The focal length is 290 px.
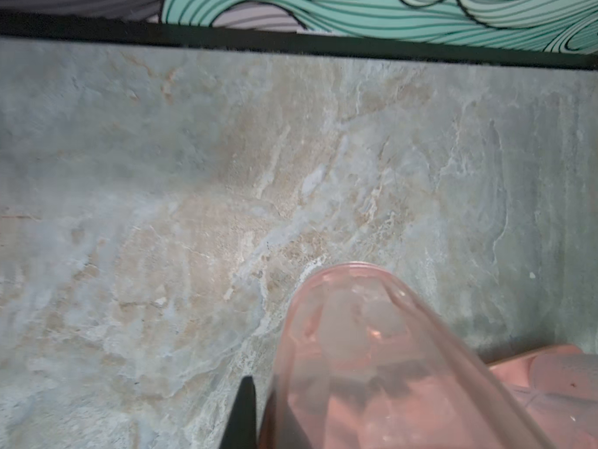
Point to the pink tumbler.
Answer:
[391,362]

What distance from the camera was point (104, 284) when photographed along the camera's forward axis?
8.25 inches

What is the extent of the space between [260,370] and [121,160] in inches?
7.94

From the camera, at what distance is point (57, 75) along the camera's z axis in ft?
0.72

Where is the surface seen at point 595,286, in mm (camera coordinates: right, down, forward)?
(361, 71, 416)

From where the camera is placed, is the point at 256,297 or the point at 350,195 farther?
the point at 350,195

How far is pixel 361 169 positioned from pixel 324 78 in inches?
3.93

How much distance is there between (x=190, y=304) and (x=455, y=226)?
0.952 feet

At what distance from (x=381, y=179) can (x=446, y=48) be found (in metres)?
0.23

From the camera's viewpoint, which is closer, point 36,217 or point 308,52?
point 36,217

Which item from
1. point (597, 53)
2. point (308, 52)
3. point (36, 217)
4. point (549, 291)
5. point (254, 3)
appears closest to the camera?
point (36, 217)

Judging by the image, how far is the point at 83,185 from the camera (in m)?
0.21

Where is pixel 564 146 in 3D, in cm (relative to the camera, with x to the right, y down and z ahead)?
(35.0, -9.8, 44.5)

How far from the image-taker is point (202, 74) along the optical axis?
0.27 meters

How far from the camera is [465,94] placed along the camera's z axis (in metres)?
0.39

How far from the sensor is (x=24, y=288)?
18.9 cm

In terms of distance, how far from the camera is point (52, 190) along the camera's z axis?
205 mm

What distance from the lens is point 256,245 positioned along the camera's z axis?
0.26m
